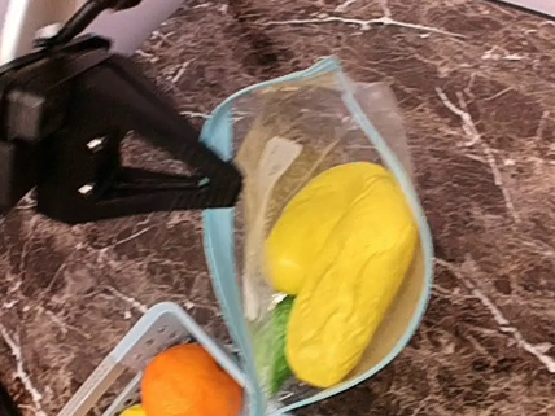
Guess how far point (1, 48) is from the lens. -> roughly 138 mm
Guess how far point (520, 22) is from the lens. -> roughly 439 mm
Guess how far point (88, 113) is from the lens. -> roughly 155 mm
Guess how far point (314, 211) is from the lens. -> roughly 272 mm
Guess how far point (103, 355) is from the lens. -> roughly 403 mm
Guess how far point (69, 347) is from the lens. -> roughly 421 mm
